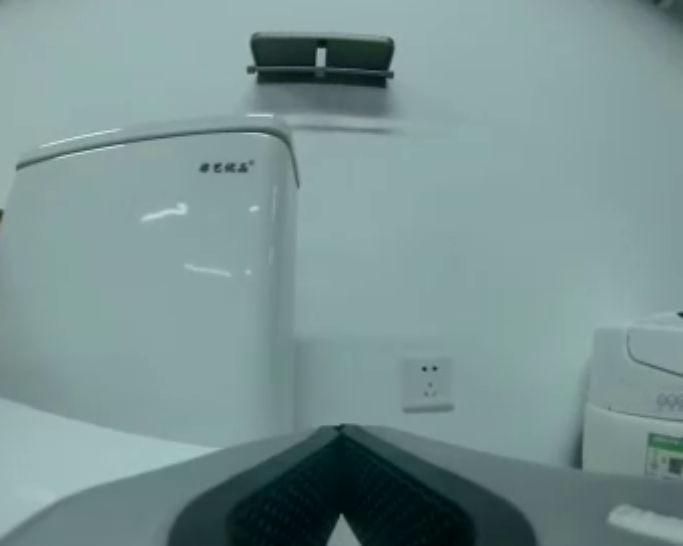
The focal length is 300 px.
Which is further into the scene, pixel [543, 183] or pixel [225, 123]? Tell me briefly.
The farther one is pixel [543, 183].
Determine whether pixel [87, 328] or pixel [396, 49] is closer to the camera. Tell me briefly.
Pixel [87, 328] is closest.
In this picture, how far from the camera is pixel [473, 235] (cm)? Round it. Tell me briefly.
Its depth is about 53 centimeters.
